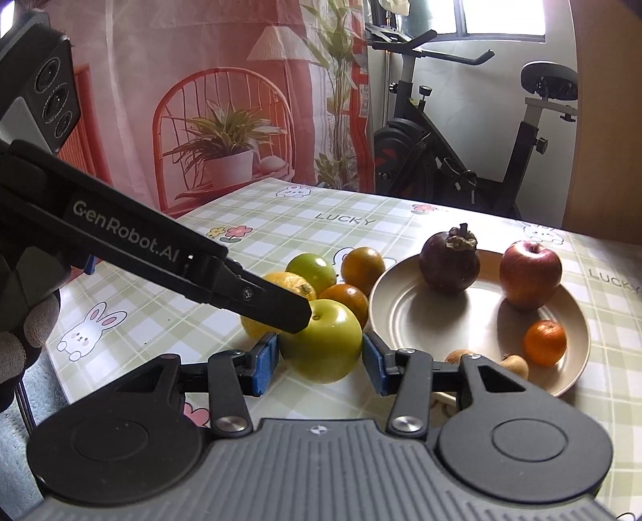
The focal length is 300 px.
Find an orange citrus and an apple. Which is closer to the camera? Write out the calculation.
Orange citrus: at (545, 340), depth ≈ 16.6 cm
Apple: at (324, 351), depth ≈ 12.1 cm
Depths: 12.1 < 16.6
Answer: apple
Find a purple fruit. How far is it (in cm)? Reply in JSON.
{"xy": [449, 259], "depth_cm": 24.0}
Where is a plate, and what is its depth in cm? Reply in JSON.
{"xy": [409, 315], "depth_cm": 24.7}
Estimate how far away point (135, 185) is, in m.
0.61
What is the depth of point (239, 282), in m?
0.09
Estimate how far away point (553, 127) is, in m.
0.84
